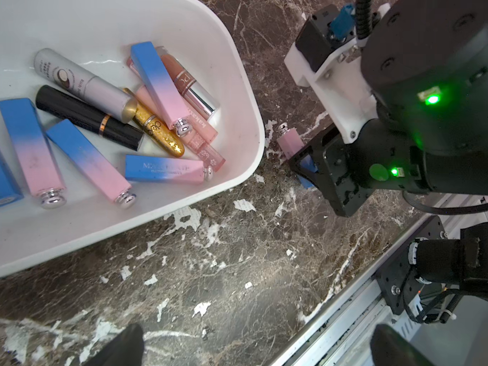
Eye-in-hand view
1. The lipstick at [58, 104] - right of the hand or not?
no
2. If I want the jaws centered on the lipstick at [58, 104] vertically in the wrist view, how far up or down do I go? (Unit: millimeters) Just the number. Use signs: + is down.
-65
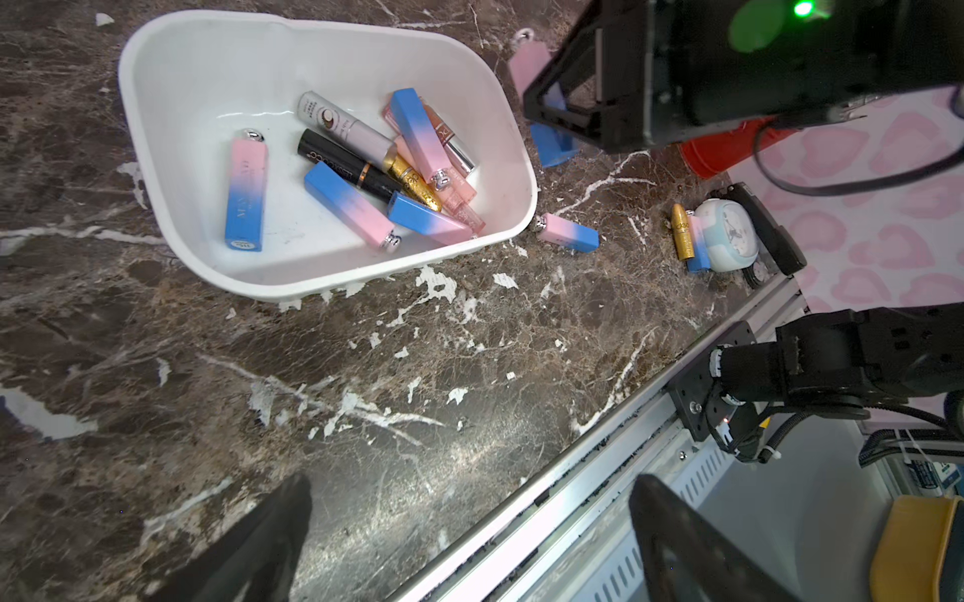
3. The lipstick at [329, 189] - right of the hand or not?
no
4. If I want the jaws centered on the lipstick at [329, 189] vertically in the wrist view, how far up or down do I go? (Unit: millimeters) Just the number. Count down as positive.
-44
